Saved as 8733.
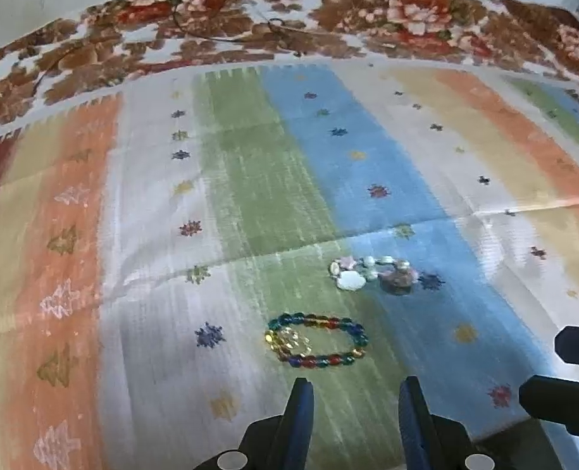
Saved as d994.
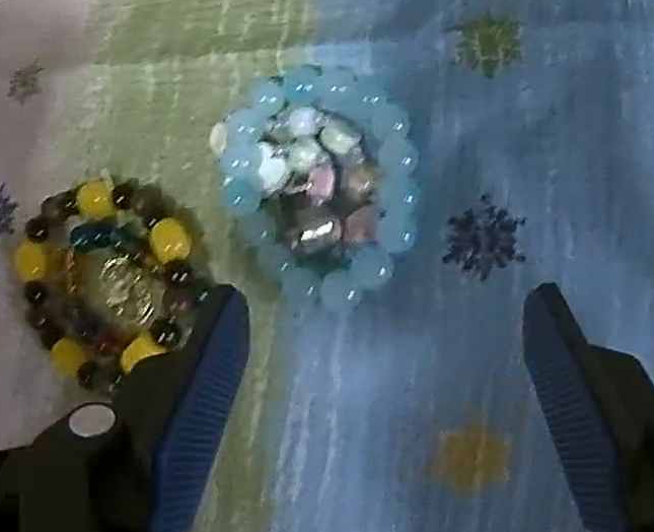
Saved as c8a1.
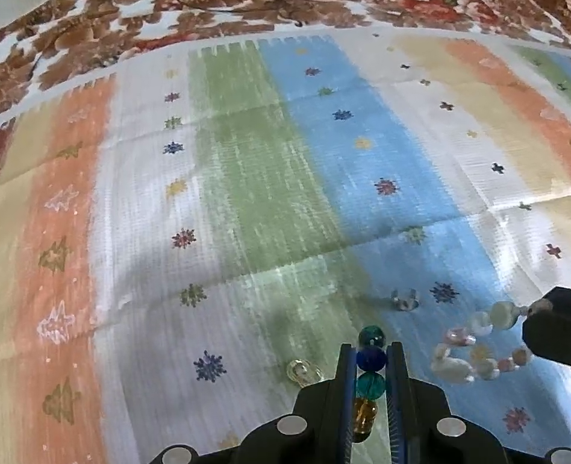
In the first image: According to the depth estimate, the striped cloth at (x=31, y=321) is twenty-eight centimetres from the camera.
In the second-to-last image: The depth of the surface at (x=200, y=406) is ten centimetres.
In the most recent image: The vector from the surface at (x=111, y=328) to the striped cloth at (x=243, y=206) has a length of fifteen centimetres.
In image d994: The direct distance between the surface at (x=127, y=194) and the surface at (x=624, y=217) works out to sixteen centimetres.
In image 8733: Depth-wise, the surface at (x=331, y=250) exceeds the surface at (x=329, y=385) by eight centimetres.
